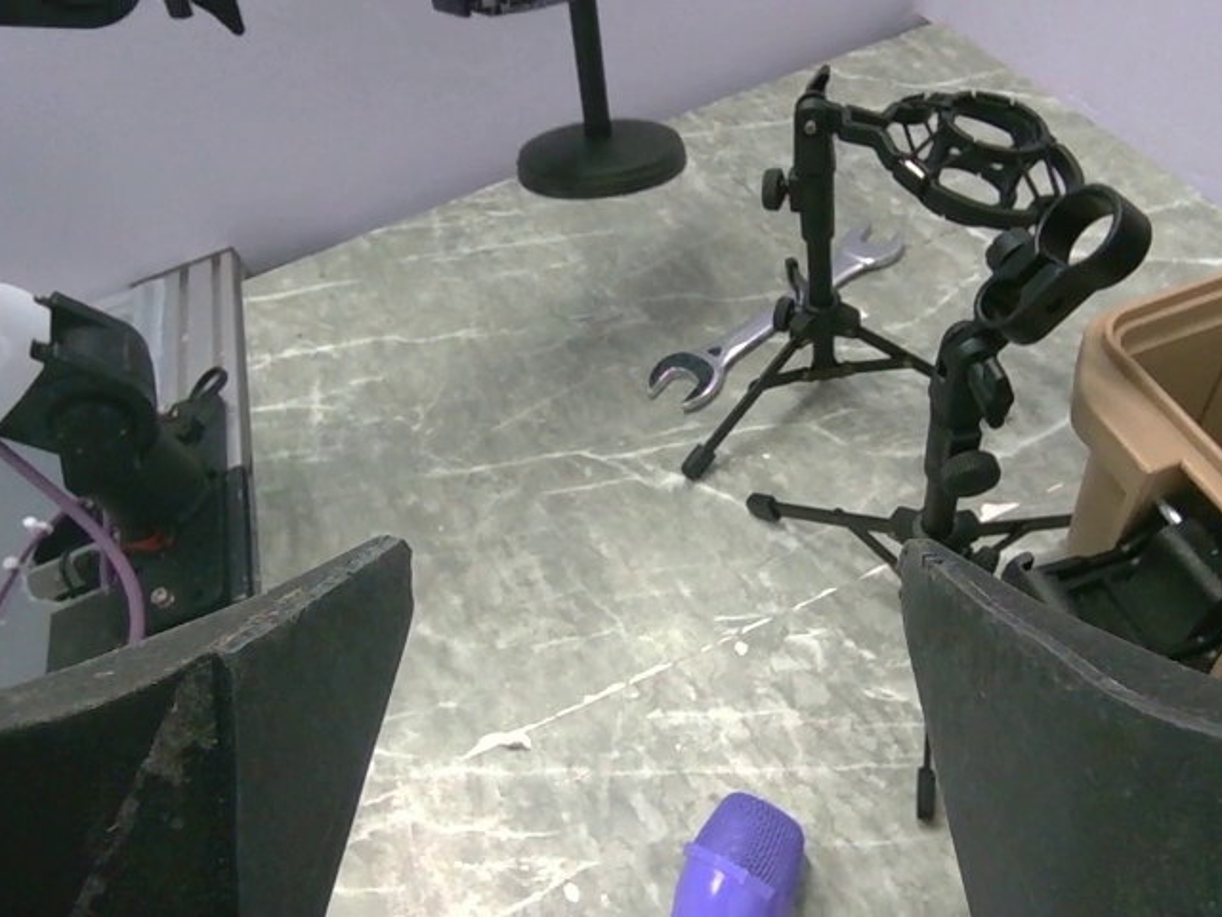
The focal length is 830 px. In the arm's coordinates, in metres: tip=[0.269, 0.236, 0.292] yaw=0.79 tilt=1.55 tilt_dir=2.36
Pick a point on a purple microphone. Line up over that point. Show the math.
Purple microphone: pixel (743, 854)
Going straight down, the gripper lands at: (758, 872)
Error right in the picture ≈ -0.005 m
Error up in the picture ≈ 0.006 m
Picture right, in the arm's axes = (cos(yaw), sin(yaw)) = (cos(0.79), sin(0.79)) = (0.704, 0.710)
Picture up, in the arm's axes = (-sin(yaw), cos(yaw)) = (-0.710, 0.704)
Move = error right × picture right + error up × picture up = -0.005 × (0.704, 0.710) + 0.006 × (-0.710, 0.704) = (-0.008, 0.001) m
Target = tip + move = (0.269, 0.236) + (-0.008, 0.001) = (0.261, 0.237) m
Length of the move = √((-0.008)² + 0.001²) = 0.008 m
Lined up already (within 0.02 m)? 0.008 < 0.02, so yes
